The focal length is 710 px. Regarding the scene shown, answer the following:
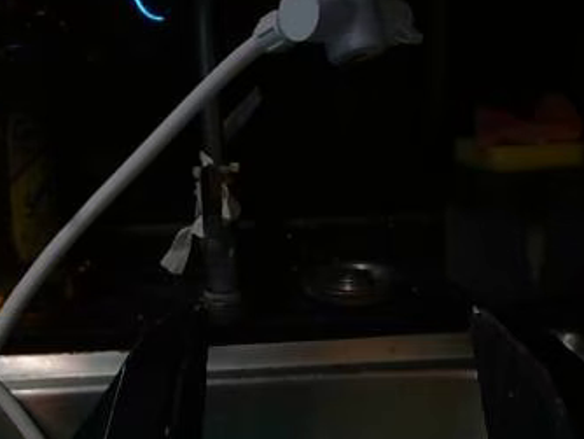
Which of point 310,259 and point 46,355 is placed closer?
point 46,355

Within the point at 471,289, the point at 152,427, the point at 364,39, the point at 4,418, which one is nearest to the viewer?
the point at 152,427

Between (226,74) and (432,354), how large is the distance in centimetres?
25.0

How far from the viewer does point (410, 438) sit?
50.1 centimetres

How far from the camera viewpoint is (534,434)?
85 mm

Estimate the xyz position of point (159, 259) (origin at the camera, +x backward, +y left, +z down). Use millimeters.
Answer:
(-595, 111, 33)

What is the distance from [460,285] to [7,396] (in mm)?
351

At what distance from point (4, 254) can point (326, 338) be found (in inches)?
9.57

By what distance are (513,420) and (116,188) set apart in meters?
0.36

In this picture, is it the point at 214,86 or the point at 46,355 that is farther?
the point at 46,355

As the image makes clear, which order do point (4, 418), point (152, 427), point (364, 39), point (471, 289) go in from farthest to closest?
point (471, 289), point (4, 418), point (364, 39), point (152, 427)

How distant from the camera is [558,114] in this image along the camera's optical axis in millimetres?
532

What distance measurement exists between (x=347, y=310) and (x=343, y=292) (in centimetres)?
1.9

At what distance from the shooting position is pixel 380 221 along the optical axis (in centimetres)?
60.4

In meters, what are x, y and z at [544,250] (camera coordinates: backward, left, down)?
(-0.534, -0.191, 0.023)

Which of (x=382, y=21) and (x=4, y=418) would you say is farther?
(x=4, y=418)

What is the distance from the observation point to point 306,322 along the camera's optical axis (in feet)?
1.74

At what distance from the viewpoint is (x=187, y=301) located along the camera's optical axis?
56.4cm

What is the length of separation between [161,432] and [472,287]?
20.32 inches

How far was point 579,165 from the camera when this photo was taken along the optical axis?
0.52 metres

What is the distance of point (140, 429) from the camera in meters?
0.08

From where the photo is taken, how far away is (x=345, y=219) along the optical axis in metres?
0.60

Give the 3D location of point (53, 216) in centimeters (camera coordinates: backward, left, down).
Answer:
(-53.9, 18.3, -0.4)
